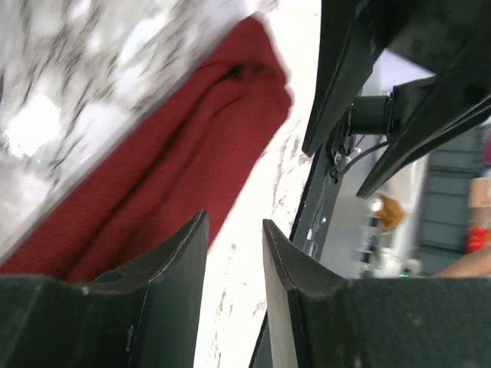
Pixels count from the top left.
The left/right displacement of the cloth @ [186, 161] relative to the tool tip is 27 millimeters left.
Along the gripper's pointing direction, the cloth @ [186, 161] lies ahead of the fingertips by 37 millimeters.
